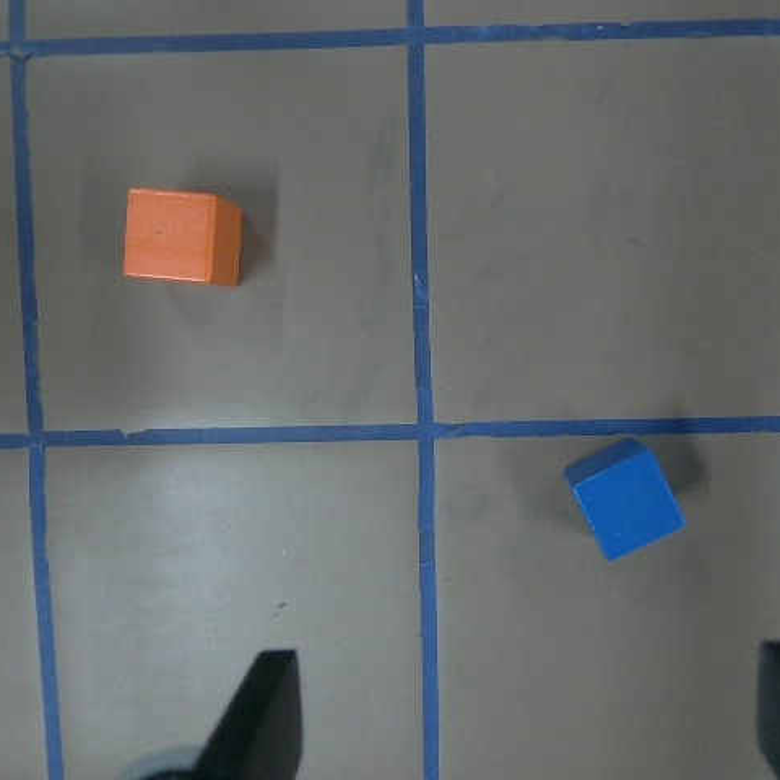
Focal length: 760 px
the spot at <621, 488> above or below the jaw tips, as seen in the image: above
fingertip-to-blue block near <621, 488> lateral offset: right 7 centimetres
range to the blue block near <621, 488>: 42 centimetres
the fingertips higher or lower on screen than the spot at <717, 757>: higher
